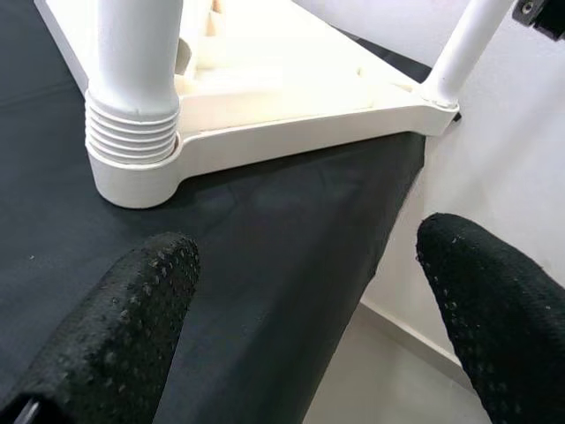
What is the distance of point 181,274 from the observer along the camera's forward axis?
0.288ft

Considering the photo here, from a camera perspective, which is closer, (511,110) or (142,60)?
(142,60)

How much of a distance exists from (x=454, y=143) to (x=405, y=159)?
13.70 inches

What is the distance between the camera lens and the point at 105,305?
64mm

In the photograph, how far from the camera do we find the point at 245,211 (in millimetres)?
241

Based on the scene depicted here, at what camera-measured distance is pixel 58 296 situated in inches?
6.49

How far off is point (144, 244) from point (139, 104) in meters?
0.117

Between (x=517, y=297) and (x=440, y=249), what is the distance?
2.5 cm

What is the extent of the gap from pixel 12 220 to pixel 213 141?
0.116 metres

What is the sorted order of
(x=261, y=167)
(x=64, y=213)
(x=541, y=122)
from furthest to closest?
(x=541, y=122)
(x=261, y=167)
(x=64, y=213)

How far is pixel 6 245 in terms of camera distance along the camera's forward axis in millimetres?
174

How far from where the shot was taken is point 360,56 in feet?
1.520

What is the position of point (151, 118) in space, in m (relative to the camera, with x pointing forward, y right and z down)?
(0.183, -0.069, -0.048)

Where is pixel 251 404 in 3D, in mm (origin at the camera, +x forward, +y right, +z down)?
(166, -17, 89)

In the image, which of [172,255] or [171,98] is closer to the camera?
[172,255]

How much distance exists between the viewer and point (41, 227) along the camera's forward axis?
0.188 m

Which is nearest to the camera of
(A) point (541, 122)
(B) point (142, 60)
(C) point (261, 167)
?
(B) point (142, 60)

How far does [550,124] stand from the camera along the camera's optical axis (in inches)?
22.74

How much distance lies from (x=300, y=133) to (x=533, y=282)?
231 millimetres

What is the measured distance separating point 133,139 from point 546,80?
2.038 ft

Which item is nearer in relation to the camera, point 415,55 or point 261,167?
point 261,167

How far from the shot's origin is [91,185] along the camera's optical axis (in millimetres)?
219

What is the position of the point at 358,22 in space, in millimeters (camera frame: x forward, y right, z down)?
(643, 128, -340)
